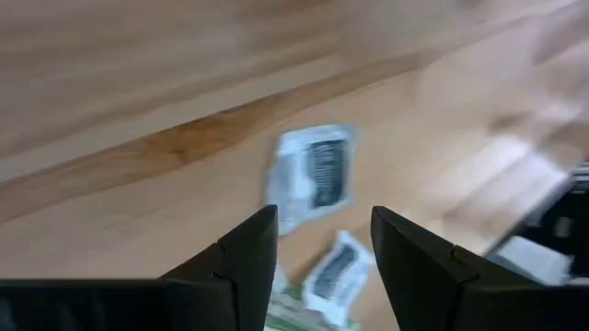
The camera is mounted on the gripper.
Q: Find how much the white square packet at pixel (313, 175) is above or below the end effector axis, per the wrist camera.
A: up by 0.1 cm
Q: By how much, and which way, is the white square packet at pixel (313, 175) off to the side of the gripper?
A: left by 0.2 cm
Q: Estimate how far from the lens the white square packet at pixel (313, 175) is.
A: 14.9 cm
